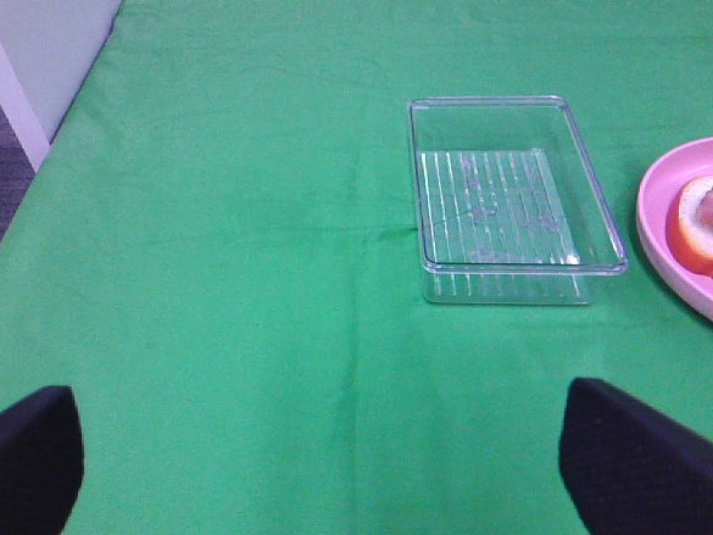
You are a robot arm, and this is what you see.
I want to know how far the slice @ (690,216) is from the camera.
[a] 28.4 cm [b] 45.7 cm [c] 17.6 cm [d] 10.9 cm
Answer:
[b]
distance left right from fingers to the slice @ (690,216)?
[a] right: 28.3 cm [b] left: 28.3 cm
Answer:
[a]
